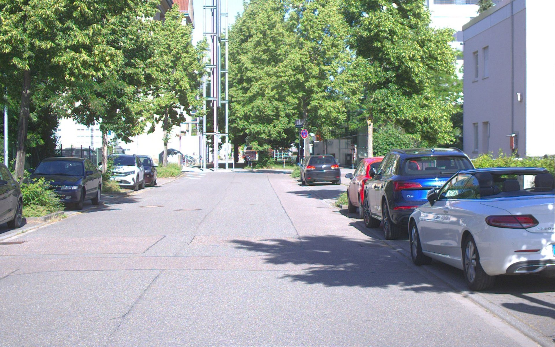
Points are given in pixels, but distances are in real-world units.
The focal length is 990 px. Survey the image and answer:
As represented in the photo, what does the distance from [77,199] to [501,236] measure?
18.2 meters

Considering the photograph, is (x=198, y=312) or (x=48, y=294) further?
(x=48, y=294)

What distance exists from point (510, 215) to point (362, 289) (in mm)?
2083

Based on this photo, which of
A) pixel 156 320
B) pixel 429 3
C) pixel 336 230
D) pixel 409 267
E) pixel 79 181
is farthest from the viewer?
pixel 429 3

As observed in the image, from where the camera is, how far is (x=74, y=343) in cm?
814

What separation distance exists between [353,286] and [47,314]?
3.90 m

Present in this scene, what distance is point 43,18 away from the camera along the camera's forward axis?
808 inches

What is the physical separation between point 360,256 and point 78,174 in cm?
1420

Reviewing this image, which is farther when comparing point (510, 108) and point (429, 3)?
point (510, 108)

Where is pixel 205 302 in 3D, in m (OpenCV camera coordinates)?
(-0.75, 1.40, 10.52)

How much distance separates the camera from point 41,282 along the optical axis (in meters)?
12.3

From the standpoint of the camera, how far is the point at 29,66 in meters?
21.1

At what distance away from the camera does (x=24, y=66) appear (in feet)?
69.9

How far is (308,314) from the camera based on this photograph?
991cm

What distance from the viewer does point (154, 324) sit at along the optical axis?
357 inches

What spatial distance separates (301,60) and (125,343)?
173 feet

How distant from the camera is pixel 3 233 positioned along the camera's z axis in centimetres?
1952

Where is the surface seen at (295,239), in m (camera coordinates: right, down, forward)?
(0.38, 1.31, 18.86)

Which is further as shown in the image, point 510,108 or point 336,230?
point 510,108

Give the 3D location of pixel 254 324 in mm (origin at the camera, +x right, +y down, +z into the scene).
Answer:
(-194, 1428, 9222)

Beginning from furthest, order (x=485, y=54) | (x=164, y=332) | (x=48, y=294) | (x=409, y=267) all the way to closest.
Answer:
(x=485, y=54)
(x=409, y=267)
(x=48, y=294)
(x=164, y=332)

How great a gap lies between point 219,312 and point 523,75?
116 feet

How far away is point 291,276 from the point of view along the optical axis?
42.4 feet
